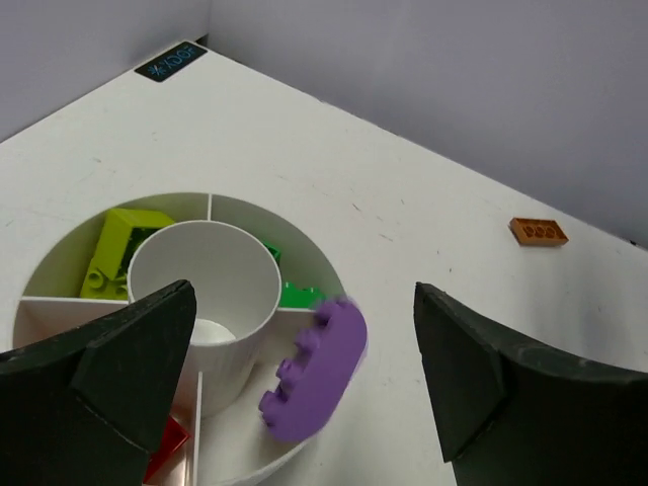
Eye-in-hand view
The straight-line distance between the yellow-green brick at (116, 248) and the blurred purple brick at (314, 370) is 4.6 inches.
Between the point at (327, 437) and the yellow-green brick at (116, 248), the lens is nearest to the yellow-green brick at (116, 248).
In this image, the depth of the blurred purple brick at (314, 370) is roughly 6.8 inches.
